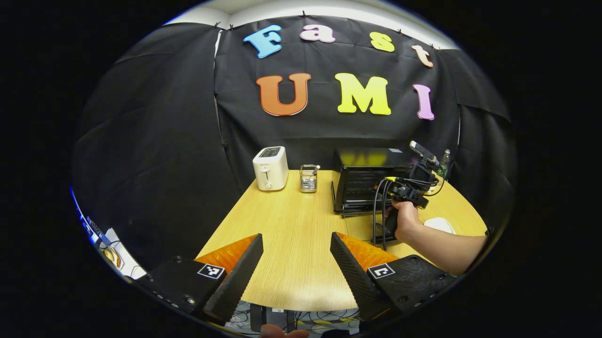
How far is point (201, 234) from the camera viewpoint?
2.219 ft

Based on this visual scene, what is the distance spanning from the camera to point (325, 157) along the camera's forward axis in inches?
35.40

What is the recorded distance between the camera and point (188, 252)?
554 mm

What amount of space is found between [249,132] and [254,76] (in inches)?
15.70

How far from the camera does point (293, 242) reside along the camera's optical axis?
0.39 metres

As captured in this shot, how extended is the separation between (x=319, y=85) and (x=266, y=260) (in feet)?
3.13

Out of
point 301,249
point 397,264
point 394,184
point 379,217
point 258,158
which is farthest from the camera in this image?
point 258,158

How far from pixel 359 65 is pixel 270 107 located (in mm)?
643

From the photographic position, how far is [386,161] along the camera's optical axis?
0.45 metres

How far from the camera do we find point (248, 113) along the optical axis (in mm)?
776

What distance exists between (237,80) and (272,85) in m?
0.21

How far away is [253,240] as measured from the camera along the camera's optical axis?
0.13 metres

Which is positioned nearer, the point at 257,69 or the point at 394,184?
the point at 394,184

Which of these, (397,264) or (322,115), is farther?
(322,115)

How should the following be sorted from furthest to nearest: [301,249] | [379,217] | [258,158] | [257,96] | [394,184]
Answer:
[257,96] → [258,158] → [379,217] → [301,249] → [394,184]

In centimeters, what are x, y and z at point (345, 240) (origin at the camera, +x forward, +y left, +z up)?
(12.4, -4.3, -7.3)

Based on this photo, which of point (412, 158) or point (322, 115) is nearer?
point (412, 158)

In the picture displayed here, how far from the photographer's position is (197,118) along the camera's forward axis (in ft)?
1.97

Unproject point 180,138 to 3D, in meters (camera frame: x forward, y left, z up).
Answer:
(0.530, 0.567, 0.181)

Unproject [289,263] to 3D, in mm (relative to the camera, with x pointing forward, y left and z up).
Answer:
(321, 27, -267)

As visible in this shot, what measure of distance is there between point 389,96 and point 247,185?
1.16 meters

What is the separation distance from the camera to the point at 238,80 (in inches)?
26.39

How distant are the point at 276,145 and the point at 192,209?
0.65 m
